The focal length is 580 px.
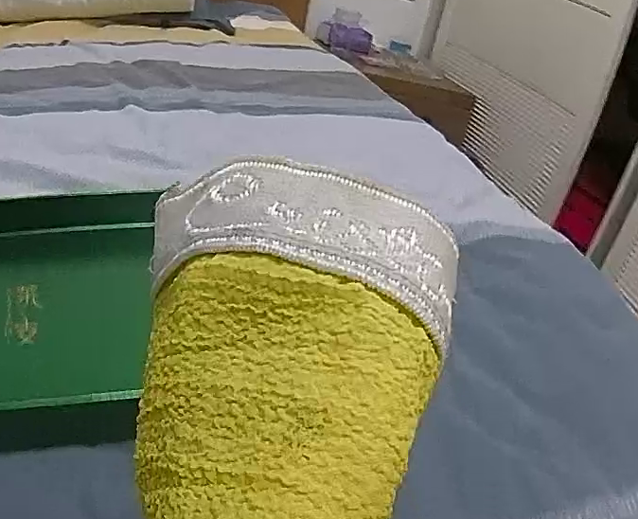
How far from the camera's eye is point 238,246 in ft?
0.326

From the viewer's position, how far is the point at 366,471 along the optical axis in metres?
0.089

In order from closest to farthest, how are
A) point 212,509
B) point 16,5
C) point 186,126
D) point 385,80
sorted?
point 212,509 < point 186,126 < point 16,5 < point 385,80

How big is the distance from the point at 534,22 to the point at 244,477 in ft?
5.778

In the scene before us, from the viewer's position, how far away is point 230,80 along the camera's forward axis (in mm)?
1034

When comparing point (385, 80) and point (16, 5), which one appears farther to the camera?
point (385, 80)

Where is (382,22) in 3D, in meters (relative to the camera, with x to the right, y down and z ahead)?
(0.234, -0.785, 1.854)

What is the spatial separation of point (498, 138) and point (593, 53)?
44.1 centimetres

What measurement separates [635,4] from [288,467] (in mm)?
1581

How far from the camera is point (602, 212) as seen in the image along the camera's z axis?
149.7 centimetres

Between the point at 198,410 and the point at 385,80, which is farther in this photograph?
the point at 385,80

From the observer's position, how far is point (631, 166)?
137.0 centimetres

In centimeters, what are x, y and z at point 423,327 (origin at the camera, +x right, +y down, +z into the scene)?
(1.8, 1.1, 10.4)

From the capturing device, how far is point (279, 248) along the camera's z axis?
100 millimetres

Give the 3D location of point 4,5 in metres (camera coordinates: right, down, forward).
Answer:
(-0.656, -0.620, 1.135)

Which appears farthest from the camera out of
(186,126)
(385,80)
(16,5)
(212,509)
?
(385,80)

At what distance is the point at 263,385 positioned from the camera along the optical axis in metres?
0.089

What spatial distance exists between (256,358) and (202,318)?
0.038 ft

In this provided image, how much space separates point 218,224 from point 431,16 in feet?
6.569

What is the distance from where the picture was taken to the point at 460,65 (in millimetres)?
1839

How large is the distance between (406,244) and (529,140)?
1686 millimetres

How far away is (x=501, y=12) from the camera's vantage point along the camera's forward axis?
5.406ft

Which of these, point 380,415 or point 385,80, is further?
point 385,80
